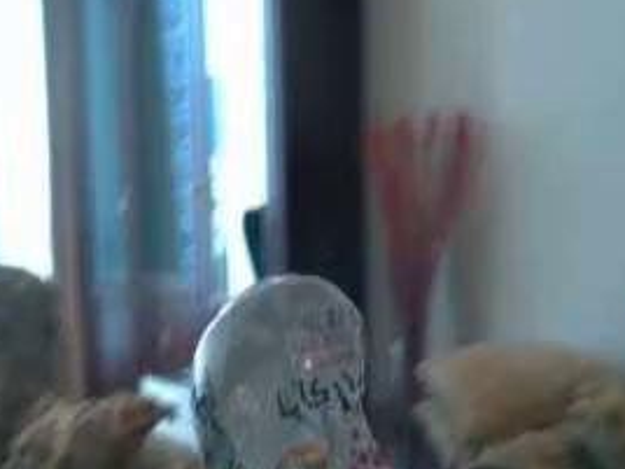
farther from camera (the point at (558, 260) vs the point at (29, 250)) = The point at (29, 250).
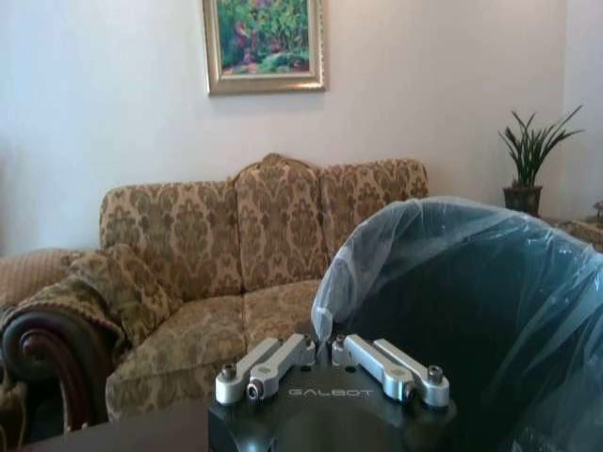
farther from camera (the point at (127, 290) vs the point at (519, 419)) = The point at (127, 290).
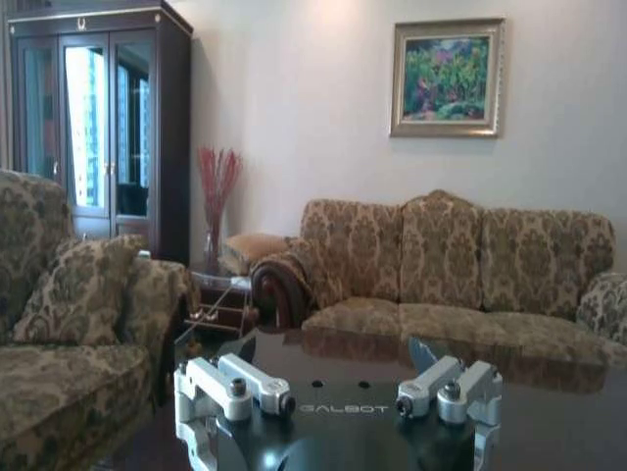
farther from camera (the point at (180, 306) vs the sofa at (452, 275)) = The sofa at (452, 275).
